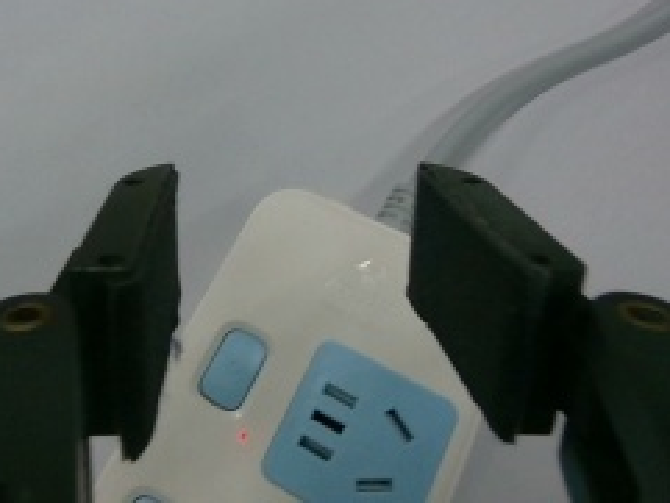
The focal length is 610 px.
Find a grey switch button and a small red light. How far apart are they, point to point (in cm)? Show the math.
Grey switch button: at (234, 368), depth ≈ 14.3 cm
Small red light: at (243, 434), depth ≈ 13.7 cm
Gap in the image plane ≈ 1.4 cm
Depth gap = 14.3 - 13.7 = 0.6 cm
Total distance = √(gap in the image plane² + depth gap²) = √(1.4² + 0.6²) = 1.5 cm
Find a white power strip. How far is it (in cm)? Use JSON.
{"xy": [340, 390], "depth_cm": 14.0}
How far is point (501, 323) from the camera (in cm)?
7.5
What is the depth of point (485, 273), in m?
0.079
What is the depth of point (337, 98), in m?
0.212
